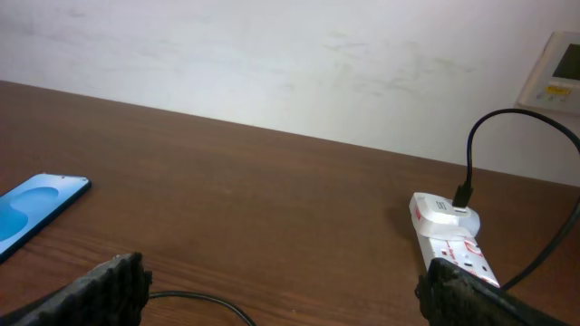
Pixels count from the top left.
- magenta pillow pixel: Magenta pillow not found.
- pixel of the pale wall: 271,62
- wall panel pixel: 554,70
